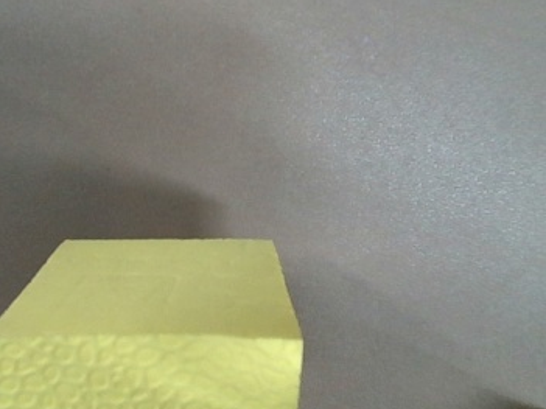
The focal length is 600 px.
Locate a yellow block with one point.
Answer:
[143,384]

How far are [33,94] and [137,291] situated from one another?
106 millimetres

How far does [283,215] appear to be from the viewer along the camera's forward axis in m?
0.212

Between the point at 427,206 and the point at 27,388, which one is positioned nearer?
the point at 27,388

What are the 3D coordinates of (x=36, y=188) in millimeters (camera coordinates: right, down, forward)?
(-83, -5, 204)

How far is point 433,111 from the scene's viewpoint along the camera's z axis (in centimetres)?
20.9

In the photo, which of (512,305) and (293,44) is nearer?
(293,44)

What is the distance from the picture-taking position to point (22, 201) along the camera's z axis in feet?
0.670

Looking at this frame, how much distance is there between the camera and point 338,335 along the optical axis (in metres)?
0.221

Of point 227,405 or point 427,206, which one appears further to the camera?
point 427,206

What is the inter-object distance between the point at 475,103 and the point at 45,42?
0.479 ft

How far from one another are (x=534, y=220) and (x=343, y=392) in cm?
9.0

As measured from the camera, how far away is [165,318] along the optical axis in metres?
0.113

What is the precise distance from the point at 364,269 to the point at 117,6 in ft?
0.407

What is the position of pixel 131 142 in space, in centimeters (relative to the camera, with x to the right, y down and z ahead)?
(-4.9, -2.1, 20.4)

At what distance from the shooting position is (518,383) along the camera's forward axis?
22.8 centimetres

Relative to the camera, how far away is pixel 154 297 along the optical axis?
123 mm

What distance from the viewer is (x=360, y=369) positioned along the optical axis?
0.734 feet
